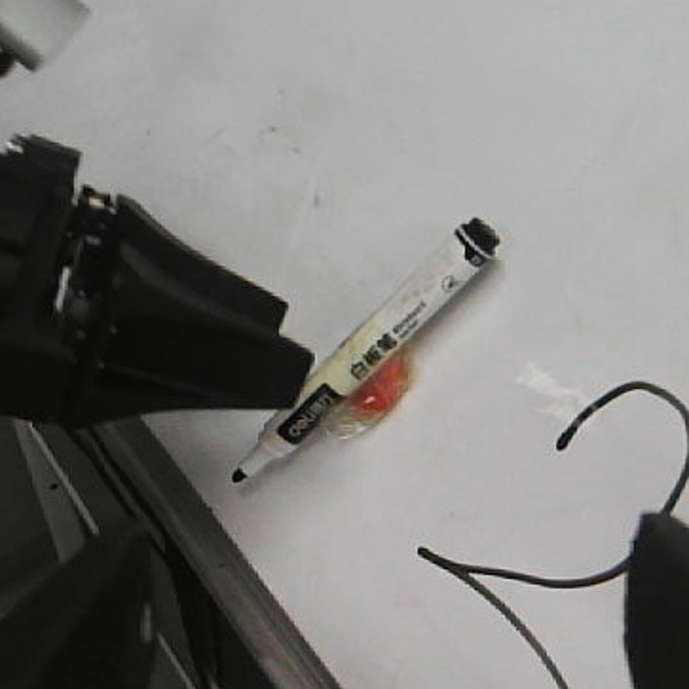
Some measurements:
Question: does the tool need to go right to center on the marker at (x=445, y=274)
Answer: yes

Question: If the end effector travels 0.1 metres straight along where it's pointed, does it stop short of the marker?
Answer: yes

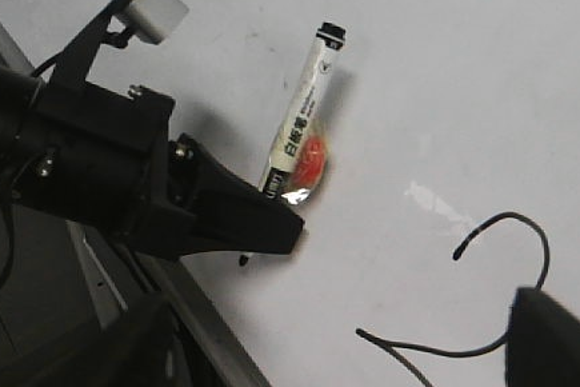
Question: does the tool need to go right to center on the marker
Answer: no

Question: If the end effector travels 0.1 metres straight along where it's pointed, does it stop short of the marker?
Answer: yes

